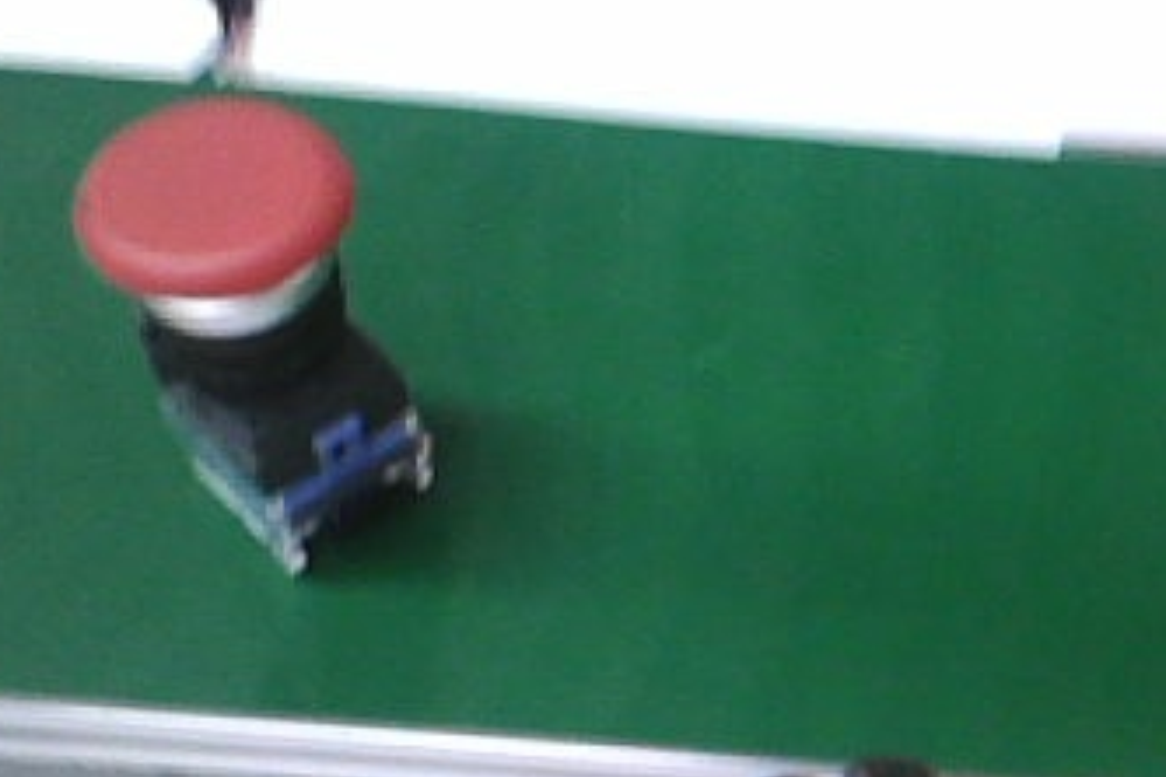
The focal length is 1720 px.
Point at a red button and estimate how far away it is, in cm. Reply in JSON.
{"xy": [225, 194], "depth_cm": 24.9}
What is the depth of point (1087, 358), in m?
0.33
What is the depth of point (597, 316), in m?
0.33
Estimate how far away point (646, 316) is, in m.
0.33
